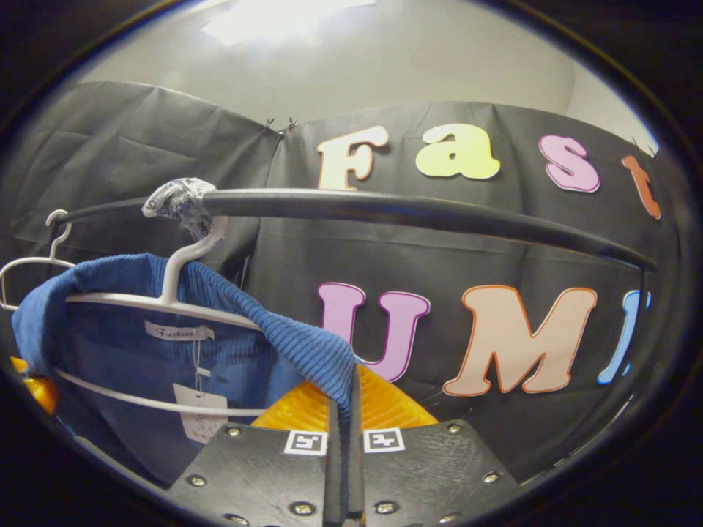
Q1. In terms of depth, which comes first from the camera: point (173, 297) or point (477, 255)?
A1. Point (173, 297) is closer.

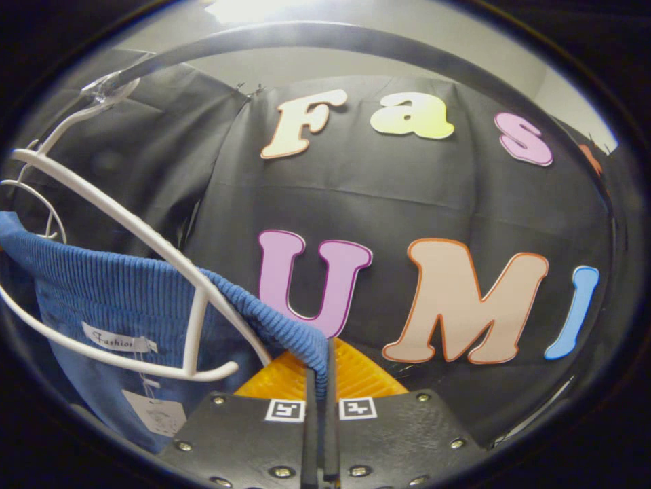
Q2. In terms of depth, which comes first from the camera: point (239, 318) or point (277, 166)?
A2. Point (239, 318) is closer.

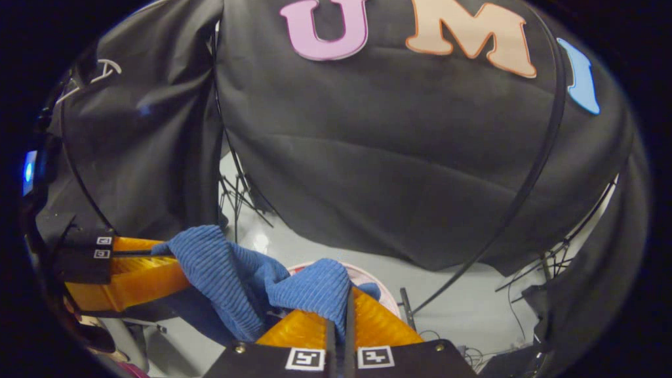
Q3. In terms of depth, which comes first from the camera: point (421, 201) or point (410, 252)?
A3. Point (421, 201) is closer.

